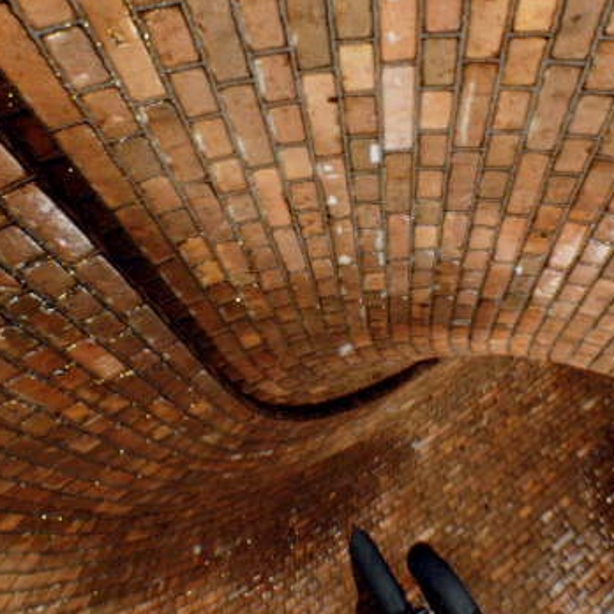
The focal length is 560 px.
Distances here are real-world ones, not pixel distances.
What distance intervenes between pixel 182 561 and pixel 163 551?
311 mm

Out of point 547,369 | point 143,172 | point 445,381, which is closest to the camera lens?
point 143,172

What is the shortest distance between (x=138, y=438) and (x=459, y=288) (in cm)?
144

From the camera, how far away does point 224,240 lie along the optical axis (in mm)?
1801

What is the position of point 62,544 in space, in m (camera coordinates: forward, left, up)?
(3.12, 1.17, -1.11)

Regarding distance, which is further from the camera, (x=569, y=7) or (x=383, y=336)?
(x=383, y=336)

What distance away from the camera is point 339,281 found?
7.16ft

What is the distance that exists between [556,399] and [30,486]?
5615mm

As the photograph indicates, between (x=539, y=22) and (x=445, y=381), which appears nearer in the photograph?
(x=539, y=22)

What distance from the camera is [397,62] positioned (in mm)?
1181

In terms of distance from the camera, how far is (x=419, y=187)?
1.62 meters

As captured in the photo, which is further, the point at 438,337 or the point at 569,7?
the point at 438,337

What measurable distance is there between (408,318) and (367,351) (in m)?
0.49

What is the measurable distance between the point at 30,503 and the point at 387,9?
8.20ft

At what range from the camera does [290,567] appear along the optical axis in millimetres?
5383

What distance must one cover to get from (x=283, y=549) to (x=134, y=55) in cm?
485

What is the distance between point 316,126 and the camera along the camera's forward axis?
4.51ft

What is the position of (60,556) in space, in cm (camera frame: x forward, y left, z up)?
(317, 119, -119)

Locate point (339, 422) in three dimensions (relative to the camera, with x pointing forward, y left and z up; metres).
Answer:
(4.18, -0.25, -0.78)

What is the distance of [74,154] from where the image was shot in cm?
131

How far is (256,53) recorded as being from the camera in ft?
3.78

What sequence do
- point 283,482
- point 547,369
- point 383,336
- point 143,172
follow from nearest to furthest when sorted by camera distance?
point 143,172 → point 383,336 → point 283,482 → point 547,369

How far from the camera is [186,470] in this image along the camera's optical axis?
10.3ft
